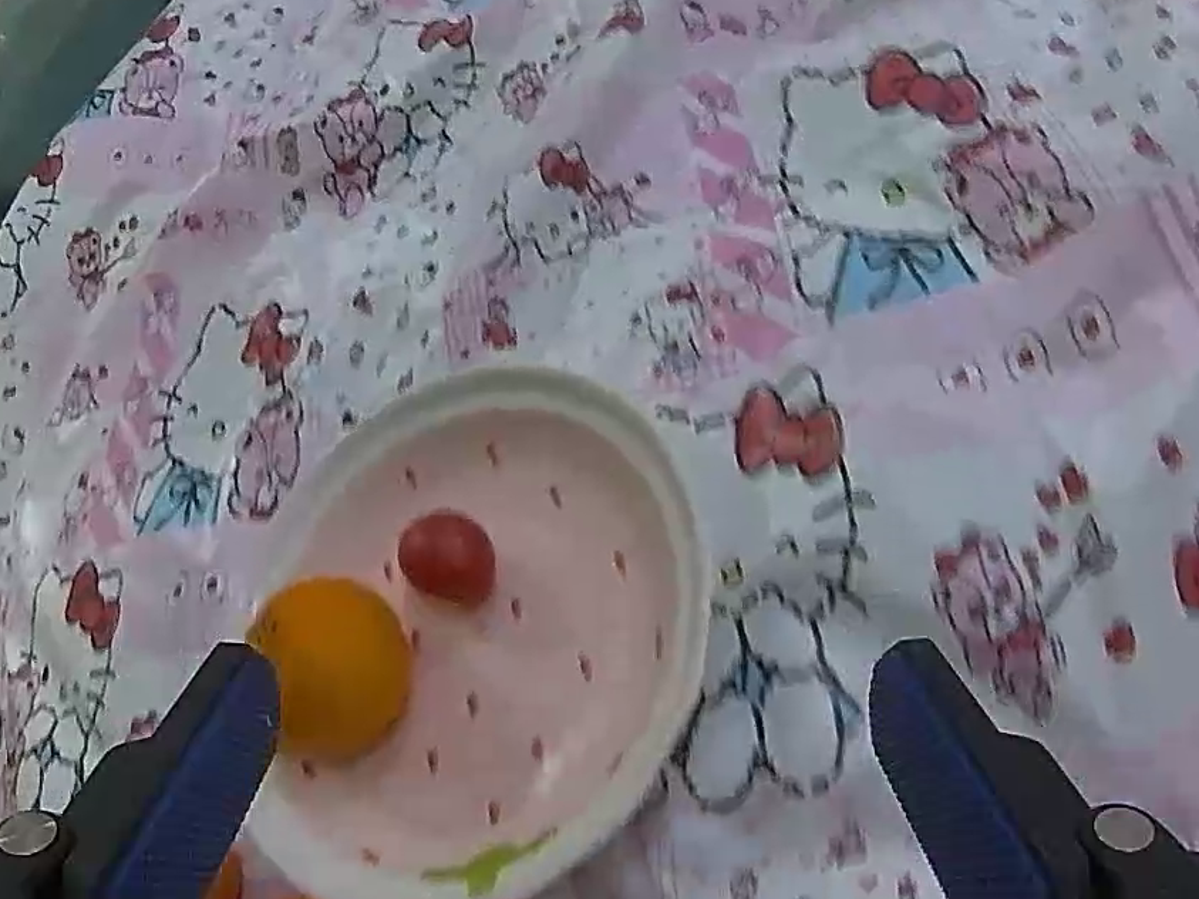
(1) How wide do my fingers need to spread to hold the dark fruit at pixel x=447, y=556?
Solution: The real width of the dark fruit at pixel x=447, y=556 is roughly 1.4 in.
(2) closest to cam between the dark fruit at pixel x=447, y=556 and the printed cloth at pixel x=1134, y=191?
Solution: Of the dark fruit at pixel x=447, y=556 and the printed cloth at pixel x=1134, y=191, nearest the camera position is the printed cloth.
